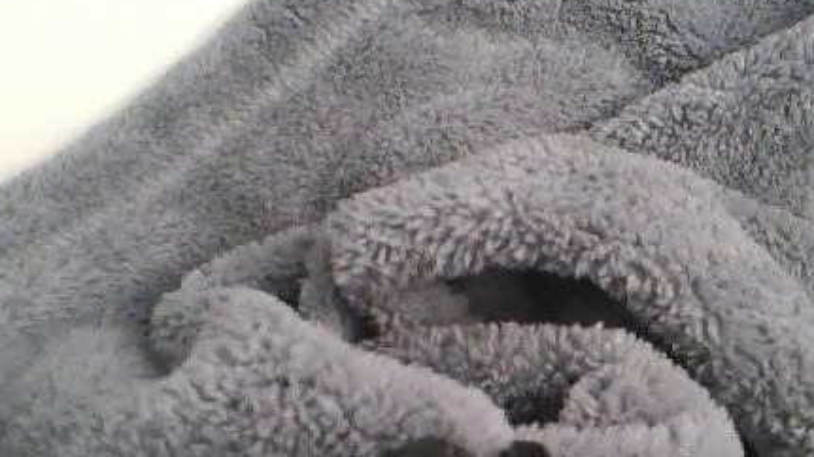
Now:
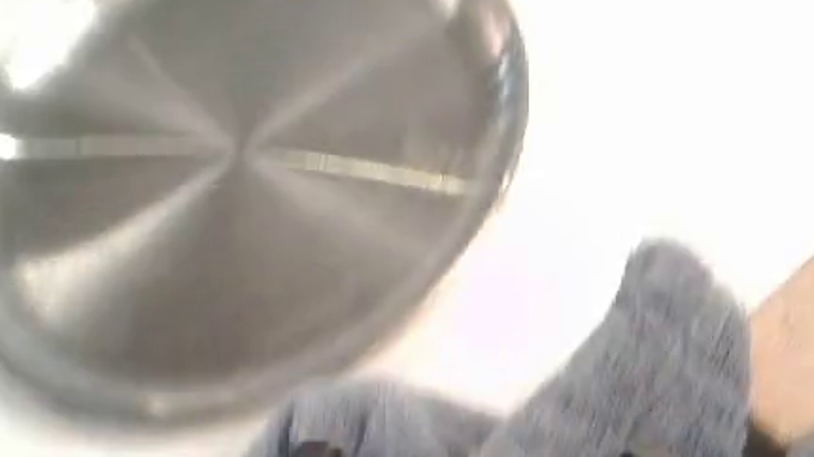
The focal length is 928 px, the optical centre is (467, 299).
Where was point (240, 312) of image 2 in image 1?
out of view
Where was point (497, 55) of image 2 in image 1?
out of view
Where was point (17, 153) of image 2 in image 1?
out of view
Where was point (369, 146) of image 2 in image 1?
out of view
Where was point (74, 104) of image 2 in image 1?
out of view
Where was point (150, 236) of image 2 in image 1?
out of view
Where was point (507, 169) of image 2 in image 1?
out of view
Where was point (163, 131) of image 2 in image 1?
out of view
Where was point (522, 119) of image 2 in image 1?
out of view
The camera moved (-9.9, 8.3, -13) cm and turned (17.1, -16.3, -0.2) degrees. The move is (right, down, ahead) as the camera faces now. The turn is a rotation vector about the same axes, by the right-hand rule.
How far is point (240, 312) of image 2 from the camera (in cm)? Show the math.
In image 1: out of view, so can't triangulate
Depth by eye ≈ 36.7 cm
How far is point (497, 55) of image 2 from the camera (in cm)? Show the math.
In image 1: out of view, so can't triangulate
Depth by eye ≈ 40.0 cm
